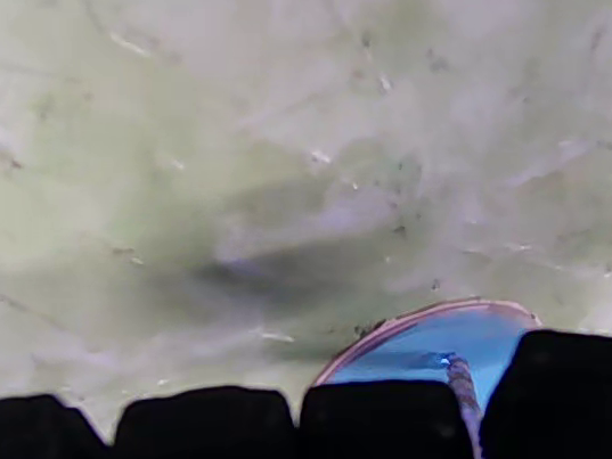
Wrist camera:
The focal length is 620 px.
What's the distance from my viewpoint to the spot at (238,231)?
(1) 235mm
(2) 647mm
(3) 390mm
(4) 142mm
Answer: (4) 142mm
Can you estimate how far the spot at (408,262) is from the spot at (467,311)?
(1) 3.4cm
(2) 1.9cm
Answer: (1) 3.4cm
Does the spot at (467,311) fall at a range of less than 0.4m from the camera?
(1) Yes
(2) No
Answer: (1) Yes
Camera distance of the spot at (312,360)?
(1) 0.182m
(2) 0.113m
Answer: (1) 0.182m
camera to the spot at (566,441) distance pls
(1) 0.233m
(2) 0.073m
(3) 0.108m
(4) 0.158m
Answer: (2) 0.073m
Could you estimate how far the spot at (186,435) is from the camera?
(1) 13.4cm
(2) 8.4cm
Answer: (2) 8.4cm
